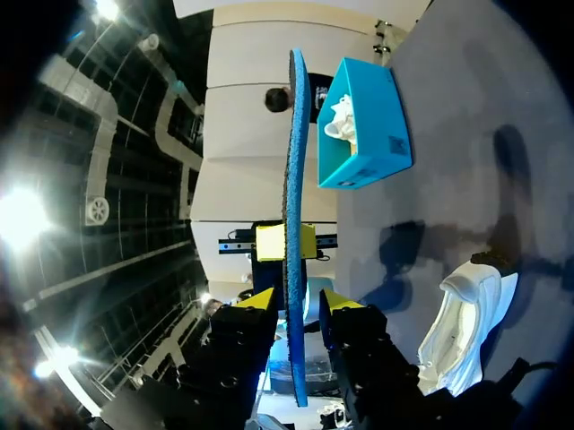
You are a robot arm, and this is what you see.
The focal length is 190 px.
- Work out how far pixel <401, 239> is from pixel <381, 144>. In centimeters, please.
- 22.6 cm
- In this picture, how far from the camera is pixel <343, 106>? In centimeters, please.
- 48.9 cm
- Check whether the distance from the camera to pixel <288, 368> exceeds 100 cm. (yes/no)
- Yes
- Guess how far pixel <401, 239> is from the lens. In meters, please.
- 0.407 m
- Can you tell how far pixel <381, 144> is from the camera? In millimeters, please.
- 341 mm
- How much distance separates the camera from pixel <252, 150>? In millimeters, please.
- 1784 mm
